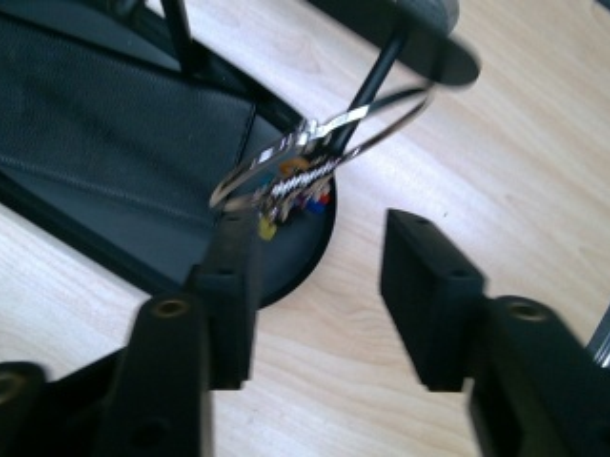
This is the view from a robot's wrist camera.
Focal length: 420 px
- the dark mat at (x=94, y=103) depth (from camera) (centimetres): 26.5
- Distance (the dark mat at (x=94, y=103), the tray at (x=75, y=214)) (centimetres): 7.6
- distance camera to the tray at (x=75, y=214) (centimetres): 27.8
- the point at (x=218, y=172) depth (centimetres): 27.7
- Euclidean the point at (x=23, y=134)–the point at (x=368, y=202) (centimetres): 23.7
